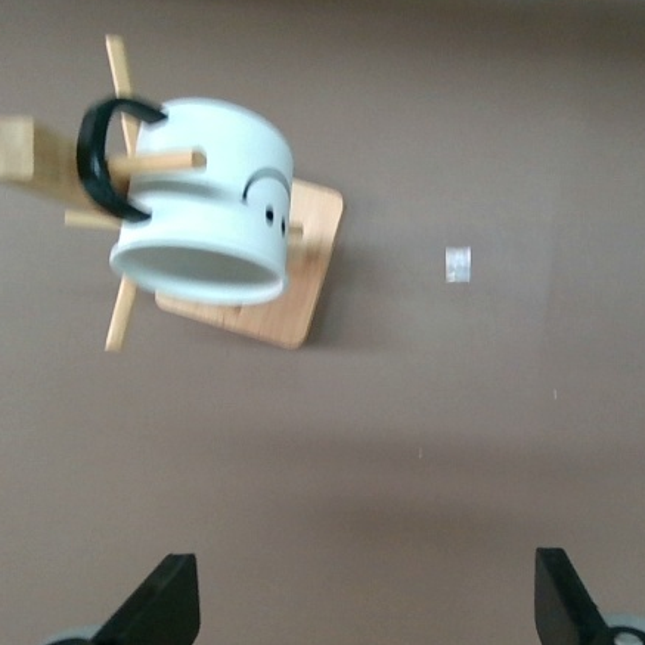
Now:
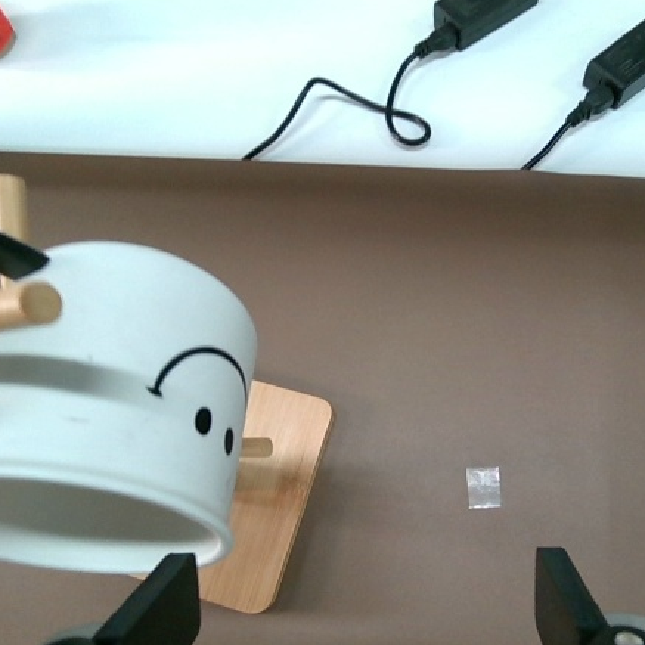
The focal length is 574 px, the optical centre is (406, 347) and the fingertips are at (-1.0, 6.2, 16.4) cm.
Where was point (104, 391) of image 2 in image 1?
[219, 199]
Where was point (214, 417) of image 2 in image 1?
[274, 214]
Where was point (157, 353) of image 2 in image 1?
[242, 175]
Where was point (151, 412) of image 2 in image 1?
[243, 211]
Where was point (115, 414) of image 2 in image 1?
[227, 212]
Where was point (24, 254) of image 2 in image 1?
[155, 112]
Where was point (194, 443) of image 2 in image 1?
[266, 229]
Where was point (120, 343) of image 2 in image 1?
[221, 169]
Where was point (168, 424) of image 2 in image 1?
[252, 218]
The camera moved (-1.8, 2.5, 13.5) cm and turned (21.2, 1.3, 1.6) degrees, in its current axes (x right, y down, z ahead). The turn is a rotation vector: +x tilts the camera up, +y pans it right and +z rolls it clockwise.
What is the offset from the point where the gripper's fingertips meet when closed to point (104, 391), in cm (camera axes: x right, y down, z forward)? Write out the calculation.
Same point in image 1: (219, 199)
Lens distortion: small
With the camera's turn undone = (219, 199) rotated by (-21.2, -1.3, -1.6) degrees = (208, 420)
Disparity in x = 208 - 104 = 104 px
Pixels from centre = 208 - 406 = -198 px
Depth = (focal length * move right - pixels from centre * move ahead) / disparity = (574 * (-1.8) - (-198) * 13.5) / 104 = (-1033.2 - (-2673)) / 104 = 1639.8 / 104 = 15.8 cm
Right of the camera = (x - centre x) * depth / focal length = (104 - 406) * 15.8 / 574 = -8.3 cm
Down from the camera = (y - centre y) * depth / focal length = (391 - 347) * 15.8 / 574 = 1.2 cm
From the fingertips = (right, down, depth) - fingertips = (-8.3, 1.2, 15.8) - (-1.0, 6.2, 16.4) = (-7.3, -5.0, -0.6) cm
Would the fingertips close on that exact spot? no
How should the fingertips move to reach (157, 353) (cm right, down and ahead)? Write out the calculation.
Same point in image 1: (242, 175)
Lens distortion: small
With the camera's turn undone = (242, 175) rotated by (-21.2, -1.3, -1.6) degrees = (233, 397)
Disparity in x = 233 - 157 = 76 px
Pixels from centre = 233 - 406 = -173 px
Depth = (focal length * move right - pixels from centre * move ahead) / disparity = (574 * (-1.8) - (-173) * 13.5) / 76 = (-1033.2 - (-2335.5)) / 76 = 1302.3 / 76 = 17.1 cm
Right of the camera = (x - centre x) * depth / focal length = (157 - 406) * 17.1 / 574 = -7.4 cm
Down from the camera = (y - centre y) * depth / focal length = (353 - 347) * 17.1 / 574 = 0.2 cm
From the fingertips = (right, down, depth) - fingertips = (-7.4, 0.2, 17.1) - (-1.0, 6.2, 16.4) = (-6.4, -6.0, 0.7) cm
Would the fingertips close on that exact spot? no
